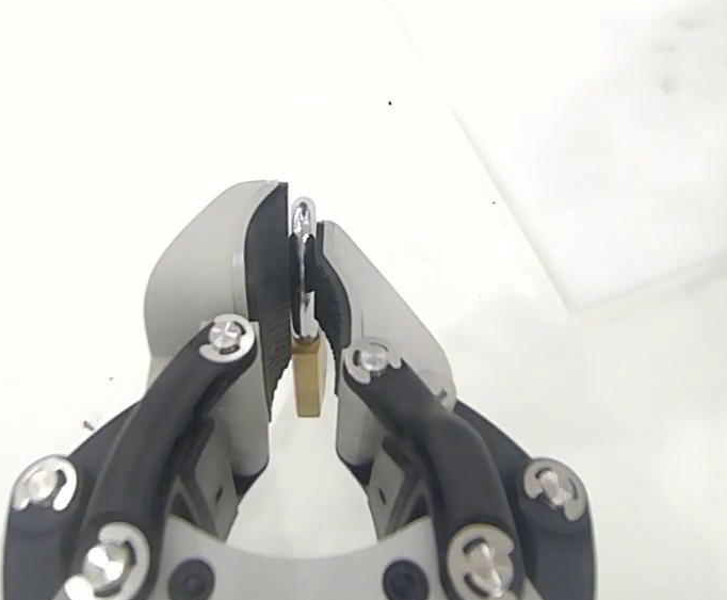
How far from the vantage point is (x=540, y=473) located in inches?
3.28

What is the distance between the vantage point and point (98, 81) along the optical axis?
0.744 ft

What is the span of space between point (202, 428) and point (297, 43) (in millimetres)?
211

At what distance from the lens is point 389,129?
222mm

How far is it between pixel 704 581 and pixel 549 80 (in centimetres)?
19.8

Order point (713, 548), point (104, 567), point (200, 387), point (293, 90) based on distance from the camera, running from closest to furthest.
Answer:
point (104, 567)
point (200, 387)
point (713, 548)
point (293, 90)

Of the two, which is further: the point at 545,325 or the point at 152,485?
the point at 545,325

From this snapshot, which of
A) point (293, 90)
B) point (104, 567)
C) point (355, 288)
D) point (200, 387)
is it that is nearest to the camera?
point (104, 567)

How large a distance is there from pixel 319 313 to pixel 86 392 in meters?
0.125

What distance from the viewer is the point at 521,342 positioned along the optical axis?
0.199 meters

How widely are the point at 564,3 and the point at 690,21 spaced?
6.0 cm

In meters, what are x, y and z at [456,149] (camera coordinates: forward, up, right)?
(0.220, 0.065, 0.041)

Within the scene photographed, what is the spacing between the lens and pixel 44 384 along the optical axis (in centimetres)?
18.9

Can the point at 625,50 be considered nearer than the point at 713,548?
No

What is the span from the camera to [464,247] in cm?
20.8

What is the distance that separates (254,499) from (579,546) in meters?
0.129

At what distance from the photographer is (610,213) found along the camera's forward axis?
213 millimetres

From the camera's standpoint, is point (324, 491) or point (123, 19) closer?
point (324, 491)

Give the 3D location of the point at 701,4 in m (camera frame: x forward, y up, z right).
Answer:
(0.243, 0.144, 0.168)

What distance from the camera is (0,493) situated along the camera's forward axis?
0.586ft

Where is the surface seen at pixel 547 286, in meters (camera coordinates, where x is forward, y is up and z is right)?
(0.205, 0.006, 0.071)

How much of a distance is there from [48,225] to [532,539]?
8.51 inches

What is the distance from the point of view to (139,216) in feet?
0.684
